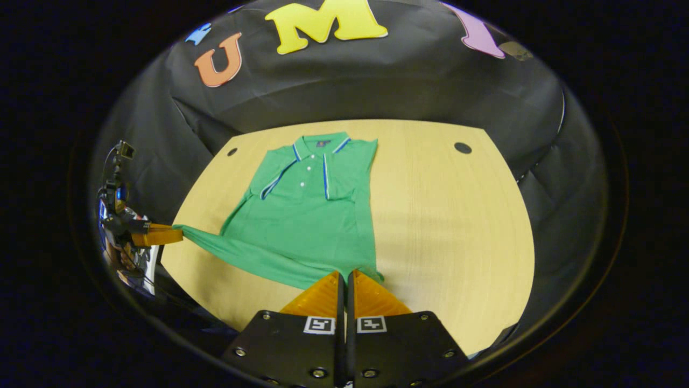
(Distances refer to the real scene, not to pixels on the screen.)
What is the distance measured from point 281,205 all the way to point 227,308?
307mm

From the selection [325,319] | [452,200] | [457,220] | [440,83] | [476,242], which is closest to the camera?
[325,319]

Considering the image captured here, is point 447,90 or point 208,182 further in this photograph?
point 208,182

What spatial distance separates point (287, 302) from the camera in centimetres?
24.0

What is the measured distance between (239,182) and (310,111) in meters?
0.384

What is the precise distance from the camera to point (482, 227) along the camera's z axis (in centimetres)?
25.3

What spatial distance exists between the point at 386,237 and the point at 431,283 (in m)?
0.121

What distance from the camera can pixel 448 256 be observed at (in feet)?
0.788

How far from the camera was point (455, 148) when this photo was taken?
404 mm

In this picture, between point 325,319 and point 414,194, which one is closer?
point 325,319

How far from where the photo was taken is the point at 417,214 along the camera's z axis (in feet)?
1.001

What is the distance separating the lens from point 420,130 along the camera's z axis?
0.484 metres

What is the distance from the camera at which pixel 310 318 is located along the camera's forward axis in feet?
0.216

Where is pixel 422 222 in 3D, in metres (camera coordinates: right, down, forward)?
(0.142, 0.050, 0.293)

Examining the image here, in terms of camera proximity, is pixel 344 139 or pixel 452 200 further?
pixel 344 139

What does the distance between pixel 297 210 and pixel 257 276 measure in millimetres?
182

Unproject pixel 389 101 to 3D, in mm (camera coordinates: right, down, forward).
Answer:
(145, -355, 471)

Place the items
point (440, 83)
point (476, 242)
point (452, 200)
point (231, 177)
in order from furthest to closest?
1. point (231, 177)
2. point (440, 83)
3. point (452, 200)
4. point (476, 242)

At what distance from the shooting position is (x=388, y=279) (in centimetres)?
24.2

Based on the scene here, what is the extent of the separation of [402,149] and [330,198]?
0.252 meters

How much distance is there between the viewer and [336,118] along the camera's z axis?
57.9 centimetres

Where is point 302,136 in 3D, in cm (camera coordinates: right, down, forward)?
(-14.4, -23.4, 53.8)

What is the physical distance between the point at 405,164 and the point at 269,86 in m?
0.569
